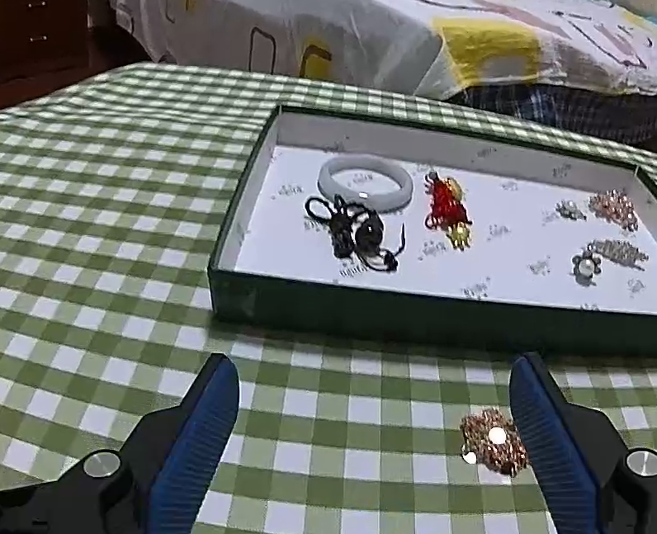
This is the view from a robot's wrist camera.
The bed at [376, 17] — depth?
63.5 centimetres

Which of point [18, 481] or point [642, 246] is the shorter distance from the camera?
point [18, 481]

Say whether point [20, 13] sits closer to the lens than point [456, 454] does. (Y/N)
N

what is distance of point [473, 461] to the camera
20.3 centimetres

If I drew a straight line from point [123, 437] to the bed at [376, 17], how long would it be?
62.1 centimetres

Q: distance between point [358, 504] and point [473, 461]?
5.5 centimetres

Estimate, in the real 3D scene, the distance from point [20, 13] to point [456, 454].
215.2 centimetres

Give the depth of point [123, 437] relative to the camera.
19.4 centimetres

